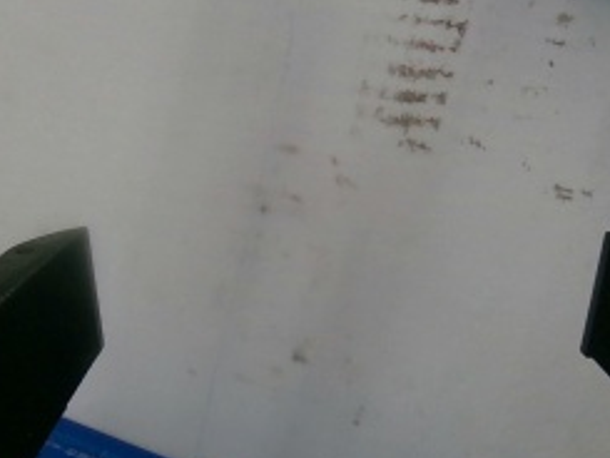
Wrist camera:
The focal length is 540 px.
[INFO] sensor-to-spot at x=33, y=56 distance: 281 mm
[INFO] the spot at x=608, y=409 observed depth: 244 mm
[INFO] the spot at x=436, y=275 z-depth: 252 mm
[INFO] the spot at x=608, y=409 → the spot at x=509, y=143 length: 127 mm
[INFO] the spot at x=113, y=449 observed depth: 278 mm
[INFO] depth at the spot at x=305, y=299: 264 mm
